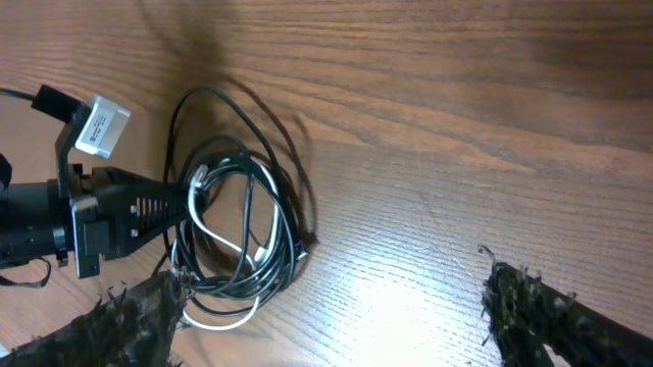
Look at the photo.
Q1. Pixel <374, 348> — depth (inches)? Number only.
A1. 9.7

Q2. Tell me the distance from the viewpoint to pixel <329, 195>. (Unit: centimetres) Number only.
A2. 26.3

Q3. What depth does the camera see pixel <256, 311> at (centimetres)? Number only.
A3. 30.1

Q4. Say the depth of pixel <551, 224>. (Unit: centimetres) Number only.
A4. 19.3

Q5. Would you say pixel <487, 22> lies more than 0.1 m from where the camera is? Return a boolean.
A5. True

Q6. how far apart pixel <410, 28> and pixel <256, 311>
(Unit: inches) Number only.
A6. 10.5

